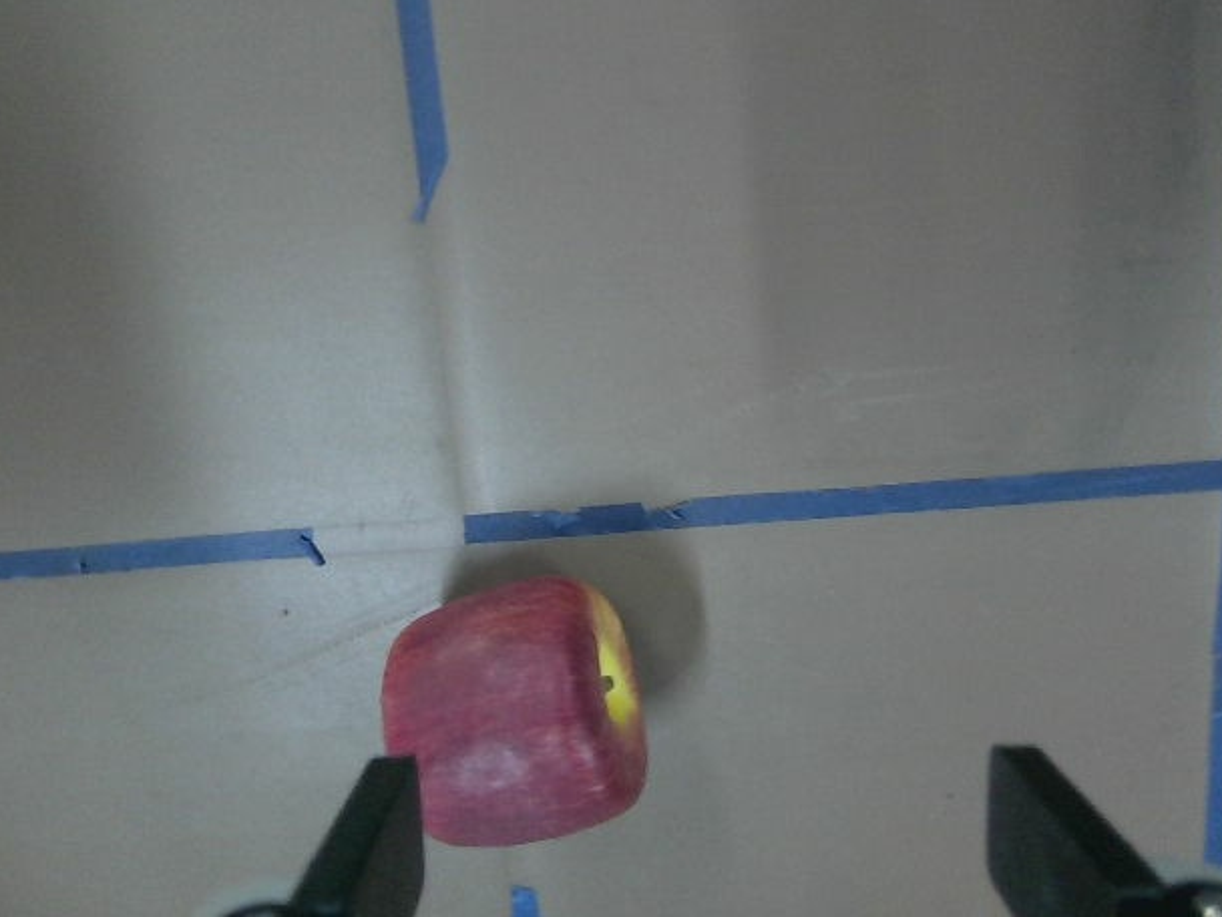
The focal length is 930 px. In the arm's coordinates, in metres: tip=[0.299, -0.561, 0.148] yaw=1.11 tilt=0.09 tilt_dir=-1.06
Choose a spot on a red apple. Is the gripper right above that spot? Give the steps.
Red apple: at (511, 686)
Going straight down, the gripper lands at: (689, 540)
Error right in the picture: about -0.049 m
Error up in the picture: about -0.023 m
Picture right, in the arm's axes = (cos(yaw), sin(yaw)) = (cos(1.11), sin(1.11)) = (0.445, 0.896)
Picture up, in the arm's axes = (-sin(yaw), cos(yaw)) = (-0.896, 0.445)
Move = error right * picture right + error up * picture up = -0.049 * (0.445, 0.896) + (-0.023) * (-0.896, 0.445) = (-0.001, -0.054) m
Target = tip + move = (0.299, -0.561) + (-0.001, -0.054) = (0.298, -0.615) m
Length of the move = sqrt((-0.001)^2 + (-0.054)^2) = 0.054 m
Lined up (within 0.02 m)? 0.054 >= 0.02, so no
